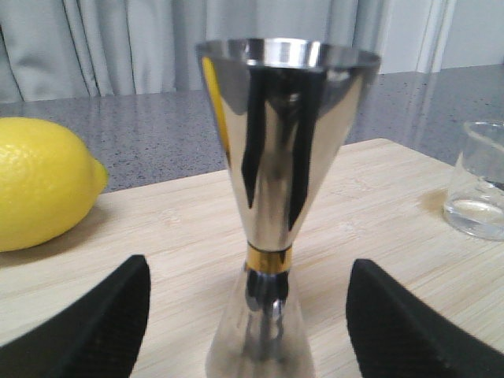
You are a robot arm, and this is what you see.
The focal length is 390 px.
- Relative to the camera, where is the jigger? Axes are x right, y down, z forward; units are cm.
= (0.7, -1.6, 8.3)
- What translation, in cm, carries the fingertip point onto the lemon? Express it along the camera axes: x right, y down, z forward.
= (-9.3, -2.9, 6.7)
